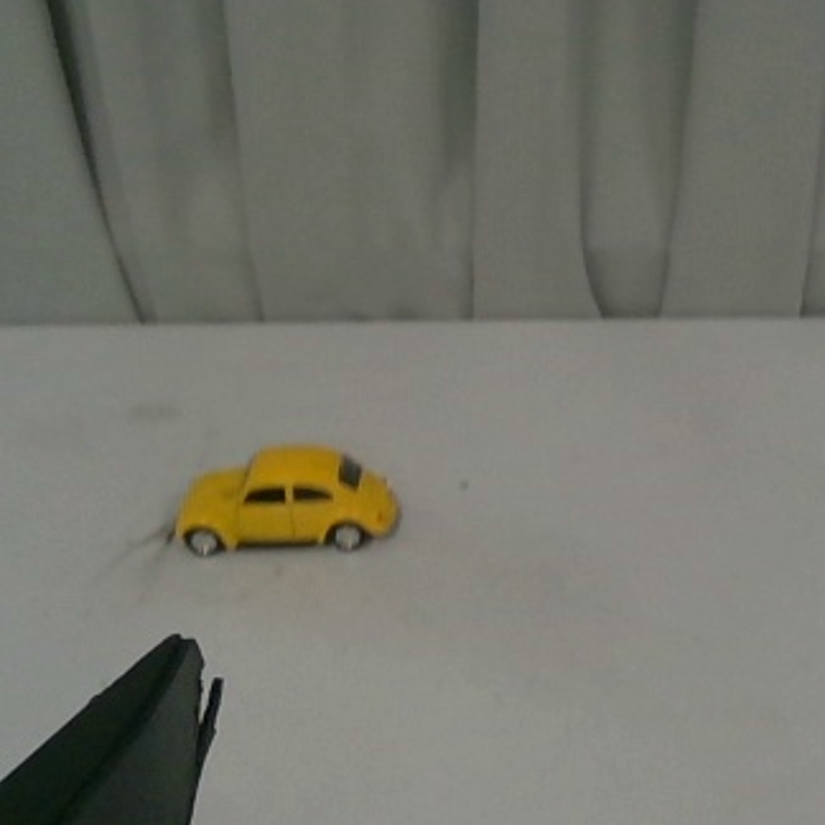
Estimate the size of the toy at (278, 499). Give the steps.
Physical span: about 10.6 cm
Opposite edges: (183, 503), (394, 496)
Apparent span = sqrt((394 - 183)^2 + (503 - 496)^2) = 211 px
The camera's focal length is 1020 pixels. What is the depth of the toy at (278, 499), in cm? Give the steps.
Distance from the camera = focal length * physical span / apparent span = 1020 * 10.6 / 211 = 51.2 cm
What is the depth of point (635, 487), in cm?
56.9
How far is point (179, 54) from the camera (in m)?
0.592
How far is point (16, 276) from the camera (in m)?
0.665
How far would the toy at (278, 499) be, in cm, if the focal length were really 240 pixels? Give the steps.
Distance from the camera = focal length * physical span / apparent span = 240 * 10.6 / 211 = 12.1 cm
